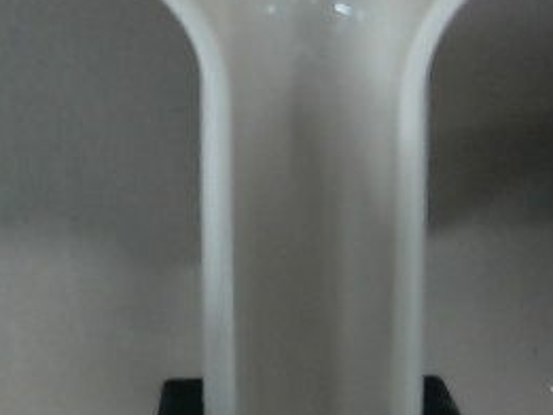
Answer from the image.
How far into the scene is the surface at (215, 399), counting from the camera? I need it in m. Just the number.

0.144

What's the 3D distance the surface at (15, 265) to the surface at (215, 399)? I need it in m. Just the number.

0.084

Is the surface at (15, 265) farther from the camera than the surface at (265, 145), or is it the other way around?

surface at (15, 265)

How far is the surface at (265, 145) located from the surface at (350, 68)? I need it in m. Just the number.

0.017

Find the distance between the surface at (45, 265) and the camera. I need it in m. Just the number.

0.212

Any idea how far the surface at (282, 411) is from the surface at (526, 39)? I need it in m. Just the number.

0.090

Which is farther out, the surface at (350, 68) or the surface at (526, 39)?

surface at (526, 39)

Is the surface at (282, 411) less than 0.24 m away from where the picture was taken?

Yes

